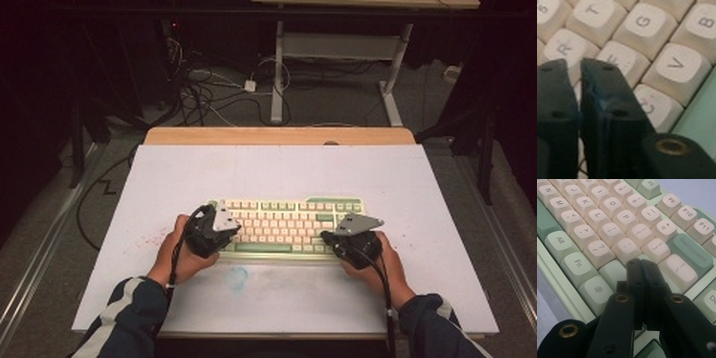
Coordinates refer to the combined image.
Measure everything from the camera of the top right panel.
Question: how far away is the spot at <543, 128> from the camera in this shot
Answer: 7.9 centimeters or so.

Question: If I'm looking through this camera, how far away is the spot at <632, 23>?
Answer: The camera is 14.1 centimeters from the spot at <632, 23>.

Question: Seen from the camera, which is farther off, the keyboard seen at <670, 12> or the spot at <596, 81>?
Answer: The keyboard seen at <670, 12> sits farther back.

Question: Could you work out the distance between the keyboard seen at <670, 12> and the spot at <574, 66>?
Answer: It's about 4.1 centimeters.

